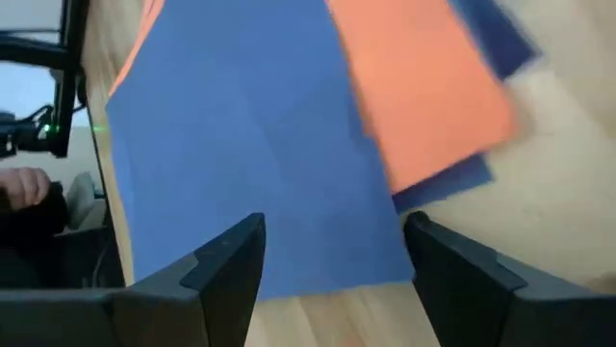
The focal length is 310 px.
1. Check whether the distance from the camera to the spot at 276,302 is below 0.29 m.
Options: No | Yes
Yes
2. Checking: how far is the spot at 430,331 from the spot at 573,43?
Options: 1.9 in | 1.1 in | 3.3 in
3.3 in
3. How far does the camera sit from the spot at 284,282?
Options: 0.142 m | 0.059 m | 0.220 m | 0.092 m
0.142 m
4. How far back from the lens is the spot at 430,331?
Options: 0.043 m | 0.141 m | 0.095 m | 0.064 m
0.095 m
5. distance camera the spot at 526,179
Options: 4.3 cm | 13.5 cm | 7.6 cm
7.6 cm
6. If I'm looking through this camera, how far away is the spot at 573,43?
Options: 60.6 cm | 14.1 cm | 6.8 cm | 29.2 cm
6.8 cm
